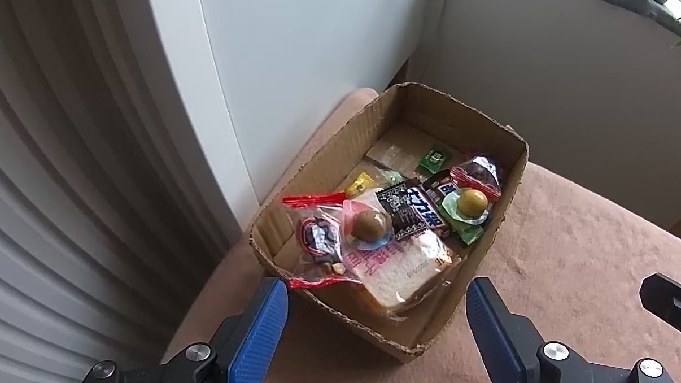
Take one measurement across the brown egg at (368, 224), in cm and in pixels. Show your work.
Real size ≈ 3.0 cm
Endpoints: (354, 220), (387, 231)
Size in pixels = √((387 - 354)² + (231 - 220)²) = 35 px
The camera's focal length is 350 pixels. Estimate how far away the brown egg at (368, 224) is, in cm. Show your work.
Depth = focal length · real size / size in pixels = 350 · 3.0 / 35 = 30.0 cm
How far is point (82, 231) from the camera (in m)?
0.26
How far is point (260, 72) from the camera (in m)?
0.27
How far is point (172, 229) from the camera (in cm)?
41.1
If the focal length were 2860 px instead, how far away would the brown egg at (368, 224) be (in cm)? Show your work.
Depth = focal length · real size / size in pixels = 2860 · 3.0 / 35 = 245.1 cm
